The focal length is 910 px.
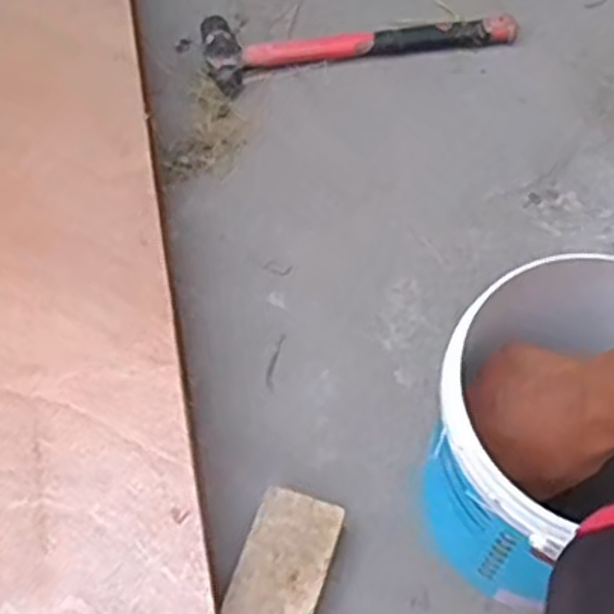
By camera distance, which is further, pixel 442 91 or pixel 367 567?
pixel 442 91

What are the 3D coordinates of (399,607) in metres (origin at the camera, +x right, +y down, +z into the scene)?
(0.062, 0.199, 0.612)

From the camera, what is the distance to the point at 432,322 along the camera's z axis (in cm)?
71.3

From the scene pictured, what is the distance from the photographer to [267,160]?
0.80 metres

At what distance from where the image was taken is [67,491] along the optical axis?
600 mm

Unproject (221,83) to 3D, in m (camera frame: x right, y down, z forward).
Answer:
(-0.079, -0.207, 0.831)

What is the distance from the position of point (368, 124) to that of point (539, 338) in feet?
1.05

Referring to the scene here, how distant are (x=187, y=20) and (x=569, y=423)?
582mm

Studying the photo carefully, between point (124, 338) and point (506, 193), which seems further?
point (506, 193)

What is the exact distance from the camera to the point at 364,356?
27.64 inches

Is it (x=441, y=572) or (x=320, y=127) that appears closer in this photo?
(x=441, y=572)

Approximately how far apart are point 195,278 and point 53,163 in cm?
14.4

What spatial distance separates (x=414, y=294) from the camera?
28.79 inches

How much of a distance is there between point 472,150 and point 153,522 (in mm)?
439

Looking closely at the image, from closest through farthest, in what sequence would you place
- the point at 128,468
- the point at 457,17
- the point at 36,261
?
the point at 128,468, the point at 36,261, the point at 457,17

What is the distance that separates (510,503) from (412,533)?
17.1cm

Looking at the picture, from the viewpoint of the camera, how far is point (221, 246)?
2.484 feet

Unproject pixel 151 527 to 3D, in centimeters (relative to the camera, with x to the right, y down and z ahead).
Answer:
(-9.6, 13.6, 57.8)

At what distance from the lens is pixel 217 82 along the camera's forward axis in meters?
0.83

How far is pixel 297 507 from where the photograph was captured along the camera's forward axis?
24.25 inches

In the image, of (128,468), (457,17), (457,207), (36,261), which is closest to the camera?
(128,468)

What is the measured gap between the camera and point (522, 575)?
1.899 feet

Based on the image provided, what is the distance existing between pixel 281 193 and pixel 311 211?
0.104 ft
